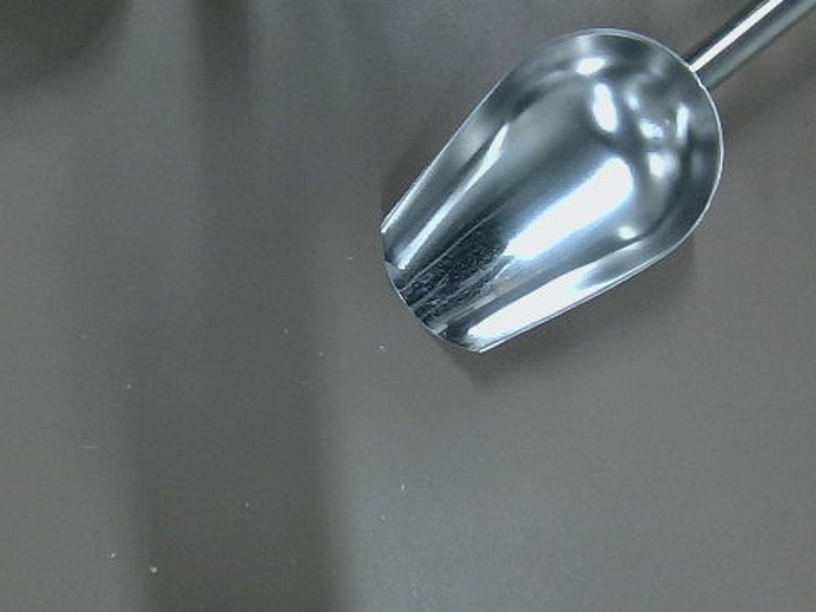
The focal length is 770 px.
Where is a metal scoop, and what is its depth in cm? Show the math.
Position in the image: (577, 176)
Endpoints: (572, 34), (717, 180)
Span in the image = sqrt((717 - 572)**2 + (180 - 34)**2) = 206 px
Real span ~ 8.1 cm
Depth = focal length * real span / span in the image = 770 * 8.1 / 206 = 30.3 cm
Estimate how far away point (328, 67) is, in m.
0.34
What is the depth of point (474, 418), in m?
0.34
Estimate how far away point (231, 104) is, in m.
0.35
